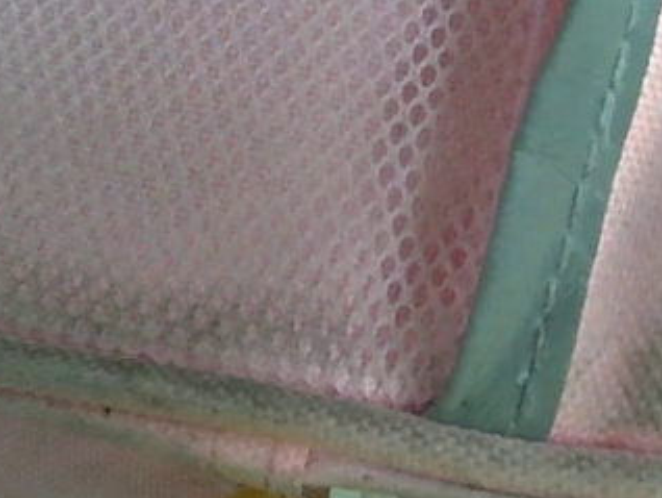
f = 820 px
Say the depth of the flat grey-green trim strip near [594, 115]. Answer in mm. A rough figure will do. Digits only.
62
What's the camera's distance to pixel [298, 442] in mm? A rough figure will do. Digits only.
66
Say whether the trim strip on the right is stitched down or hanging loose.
The trim strip is stitched down.
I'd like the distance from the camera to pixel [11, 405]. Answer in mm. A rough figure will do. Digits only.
73
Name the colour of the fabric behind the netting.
The fabric behind the netting is pink.
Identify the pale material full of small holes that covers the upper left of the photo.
Mesh fabric
